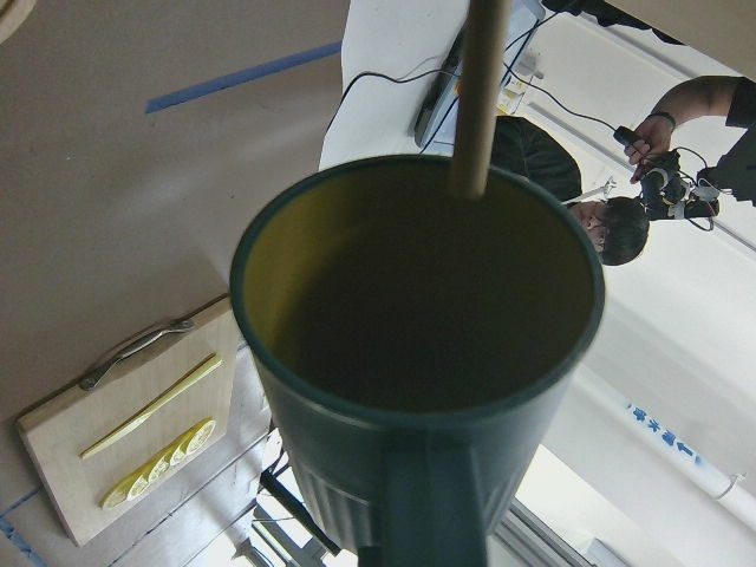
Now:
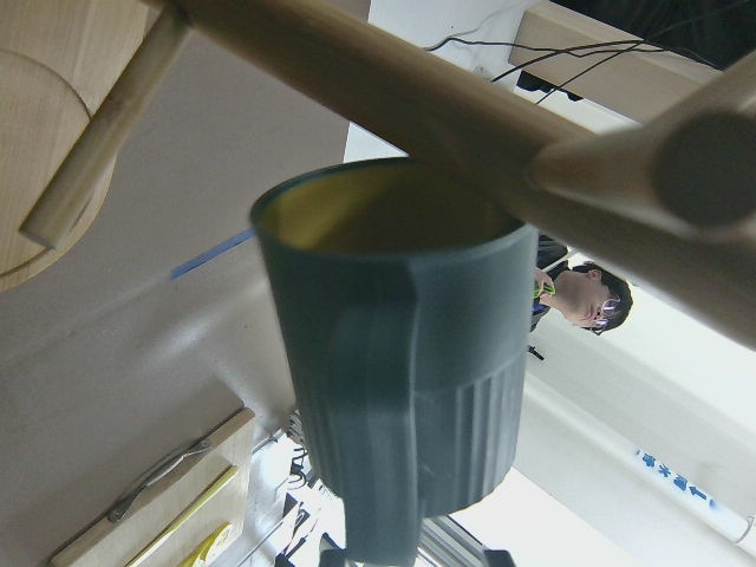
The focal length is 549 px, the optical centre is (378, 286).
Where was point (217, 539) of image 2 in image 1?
[199, 433]
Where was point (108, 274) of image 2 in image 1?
[71, 85]
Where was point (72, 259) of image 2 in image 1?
[28, 52]
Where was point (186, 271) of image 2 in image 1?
[164, 106]
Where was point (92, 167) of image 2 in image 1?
out of view
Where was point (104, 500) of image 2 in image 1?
[75, 364]
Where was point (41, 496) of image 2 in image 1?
[3, 344]
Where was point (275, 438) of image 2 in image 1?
hidden
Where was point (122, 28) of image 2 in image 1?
out of view
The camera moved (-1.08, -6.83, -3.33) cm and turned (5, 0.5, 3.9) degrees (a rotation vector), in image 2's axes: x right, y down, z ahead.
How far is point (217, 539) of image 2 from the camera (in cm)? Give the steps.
In image 1: (199, 433)
Lens distortion: small
Corrected for the turn = (199, 433) rotated by (-5, -0.5, -3.9) degrees = (201, 499)
Disparity in y = 499 - 539 = -40 px
Pixels from centre = 499 - 286 = 213 px
Depth = (focal length * move down - pixels from centre * move ahead) / disparity = (549 * (-6.83) - 213 * (-3.33)) / (-40) = (-3749.67 - (-709.29)) / (-40) = -3040.38 / (-40) = 76.0 cm
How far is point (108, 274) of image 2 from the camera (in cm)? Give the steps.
In image 1: (71, 85)
Lens distortion: small
Corrected for the turn = (71, 85) rotated by (-5, -0.5, -3.9) degrees = (62, 158)
Disparity in y = 158 - 274 = -116 px
Pixels from centre = 158 - 286 = -128 px
Depth = (focal length * move down - pixels from centre * move ahead) / disparity = (549 * (-6.83) - (-128) * (-3.33)) / (-116) = (-3749.67 - 426.24) / (-116) = -4175.91 / (-116) = 36.0 cm
